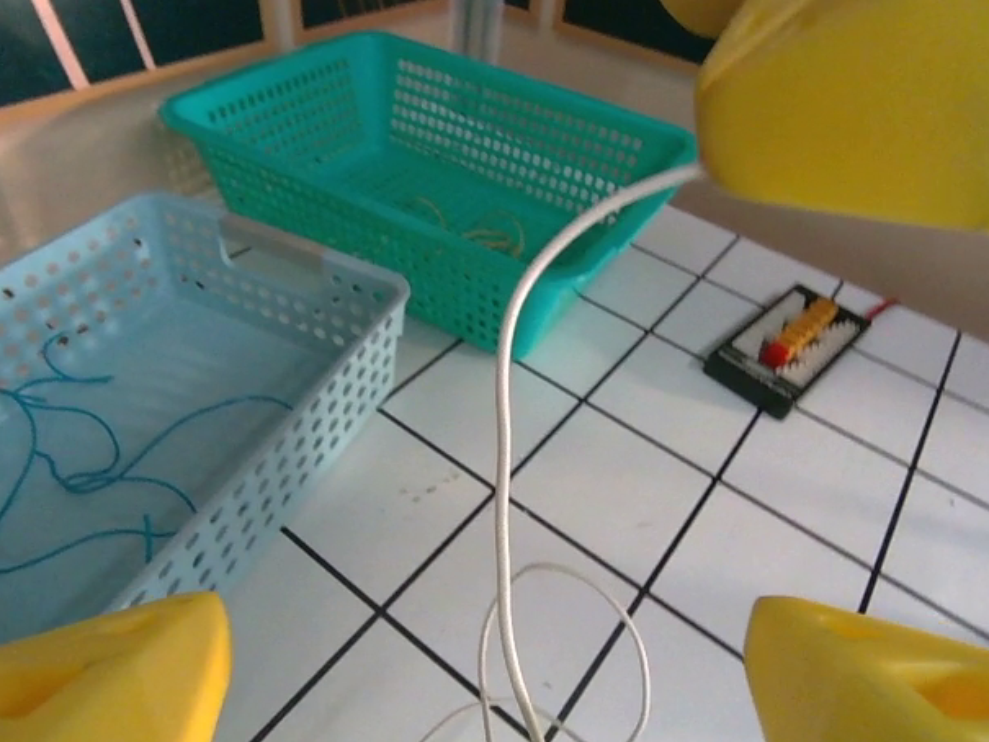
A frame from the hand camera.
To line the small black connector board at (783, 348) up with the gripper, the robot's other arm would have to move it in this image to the left.
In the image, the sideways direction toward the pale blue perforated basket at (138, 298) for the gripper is left.
